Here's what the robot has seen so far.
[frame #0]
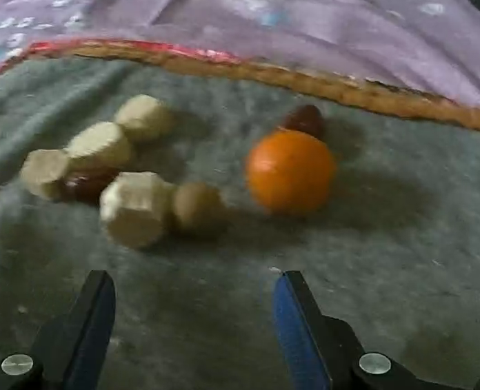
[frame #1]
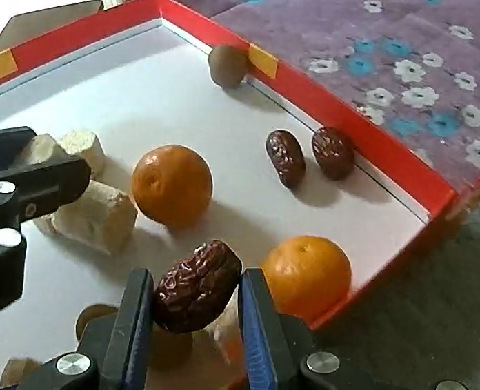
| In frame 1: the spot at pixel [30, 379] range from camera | 3 in |
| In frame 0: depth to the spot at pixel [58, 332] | 3 in |
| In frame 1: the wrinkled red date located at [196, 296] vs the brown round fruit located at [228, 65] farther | the brown round fruit |
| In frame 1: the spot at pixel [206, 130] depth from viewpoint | 9 in |
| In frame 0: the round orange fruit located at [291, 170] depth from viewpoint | 6 in |
